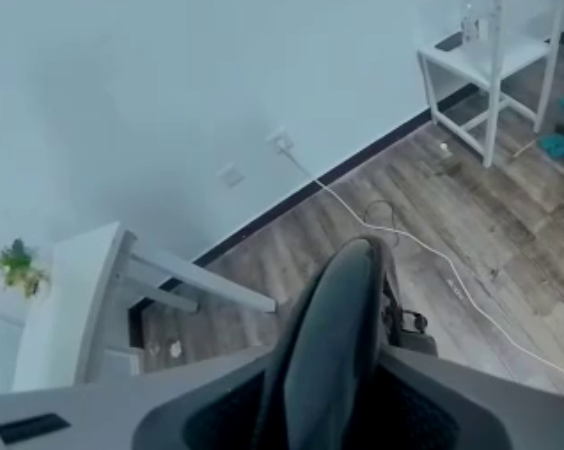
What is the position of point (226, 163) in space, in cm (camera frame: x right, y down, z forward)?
(-23.8, -25.4, 111.4)

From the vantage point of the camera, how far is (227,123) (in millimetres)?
983

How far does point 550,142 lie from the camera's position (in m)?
0.793

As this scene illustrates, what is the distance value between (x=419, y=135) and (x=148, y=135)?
123.6cm

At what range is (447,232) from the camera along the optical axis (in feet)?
3.088

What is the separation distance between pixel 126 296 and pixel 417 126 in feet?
6.378

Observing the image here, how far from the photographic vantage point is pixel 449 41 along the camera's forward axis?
824 mm

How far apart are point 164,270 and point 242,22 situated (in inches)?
31.22

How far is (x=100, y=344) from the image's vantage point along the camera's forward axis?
541mm

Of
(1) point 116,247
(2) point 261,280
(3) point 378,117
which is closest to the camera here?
(1) point 116,247

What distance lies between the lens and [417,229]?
1.016 meters

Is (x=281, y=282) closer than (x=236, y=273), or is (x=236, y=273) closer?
(x=281, y=282)

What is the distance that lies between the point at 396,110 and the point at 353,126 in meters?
0.236

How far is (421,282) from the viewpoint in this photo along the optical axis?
91.9 centimetres

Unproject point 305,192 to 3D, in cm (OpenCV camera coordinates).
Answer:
(12.0, -16.7, 135.5)

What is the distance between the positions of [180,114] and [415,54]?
991mm

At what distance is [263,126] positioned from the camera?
1034mm

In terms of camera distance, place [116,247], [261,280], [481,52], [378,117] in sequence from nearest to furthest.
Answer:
[116,247]
[481,52]
[378,117]
[261,280]

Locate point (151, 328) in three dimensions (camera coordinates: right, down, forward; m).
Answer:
(-0.816, 0.637, 1.575)

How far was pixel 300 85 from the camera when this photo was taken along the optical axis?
941 millimetres

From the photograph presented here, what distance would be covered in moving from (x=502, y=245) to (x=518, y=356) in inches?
16.35

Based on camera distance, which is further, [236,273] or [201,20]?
[236,273]
